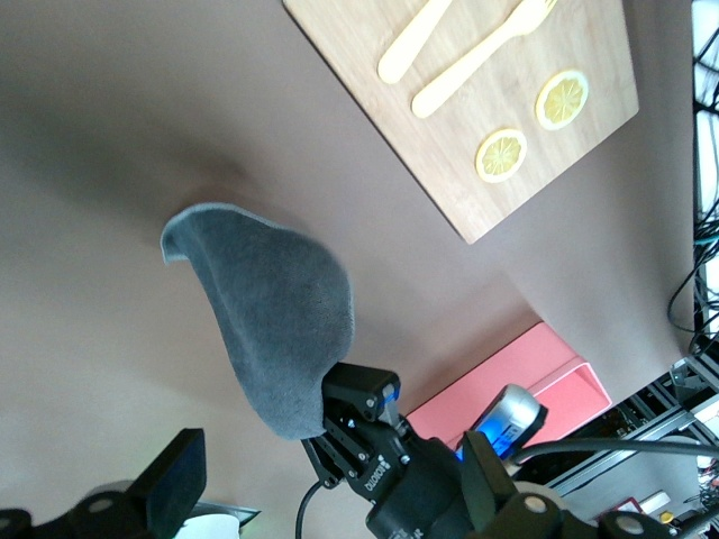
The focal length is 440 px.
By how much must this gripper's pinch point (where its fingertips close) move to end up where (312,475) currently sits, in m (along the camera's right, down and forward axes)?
(-0.085, 0.322, 0.663)

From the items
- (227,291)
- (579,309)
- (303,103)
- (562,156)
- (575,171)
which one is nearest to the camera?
(227,291)

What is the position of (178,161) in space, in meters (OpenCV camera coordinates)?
(-0.157, -0.096, 0.367)

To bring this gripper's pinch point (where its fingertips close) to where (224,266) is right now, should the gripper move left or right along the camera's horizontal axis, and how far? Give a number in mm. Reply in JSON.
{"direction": "left", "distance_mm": 87}

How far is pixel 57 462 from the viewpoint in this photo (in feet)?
1.842

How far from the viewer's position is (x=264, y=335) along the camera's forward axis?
0.286m

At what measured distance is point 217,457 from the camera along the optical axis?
2.226 feet

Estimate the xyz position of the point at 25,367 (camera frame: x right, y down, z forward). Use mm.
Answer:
(-352, 97, 450)

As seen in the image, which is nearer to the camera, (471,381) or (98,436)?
(98,436)

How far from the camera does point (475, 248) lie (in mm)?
566

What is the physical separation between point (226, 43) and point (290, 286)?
19.2cm

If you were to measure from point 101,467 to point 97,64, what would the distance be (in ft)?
1.765

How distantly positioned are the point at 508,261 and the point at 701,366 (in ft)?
2.889

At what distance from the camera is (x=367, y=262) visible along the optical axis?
1.693ft

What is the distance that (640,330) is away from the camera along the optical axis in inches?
35.53

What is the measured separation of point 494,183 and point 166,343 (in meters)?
0.412

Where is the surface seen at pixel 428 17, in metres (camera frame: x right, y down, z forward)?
(0.052, -0.203, 0.342)

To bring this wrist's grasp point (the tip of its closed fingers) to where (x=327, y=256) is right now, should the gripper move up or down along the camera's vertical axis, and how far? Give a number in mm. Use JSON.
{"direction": "up", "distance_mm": 75}

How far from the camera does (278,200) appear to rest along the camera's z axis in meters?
0.423

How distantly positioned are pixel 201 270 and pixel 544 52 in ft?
1.190

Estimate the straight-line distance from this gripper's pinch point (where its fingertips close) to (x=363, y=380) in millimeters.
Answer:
111

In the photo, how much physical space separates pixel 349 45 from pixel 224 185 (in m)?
0.162

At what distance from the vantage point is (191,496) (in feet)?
0.455

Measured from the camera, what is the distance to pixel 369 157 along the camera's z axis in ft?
1.403

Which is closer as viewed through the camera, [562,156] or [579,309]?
[562,156]

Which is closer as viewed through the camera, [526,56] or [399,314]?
[526,56]

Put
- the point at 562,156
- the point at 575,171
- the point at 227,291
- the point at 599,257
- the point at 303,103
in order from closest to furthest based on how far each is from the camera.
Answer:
the point at 227,291, the point at 303,103, the point at 562,156, the point at 575,171, the point at 599,257
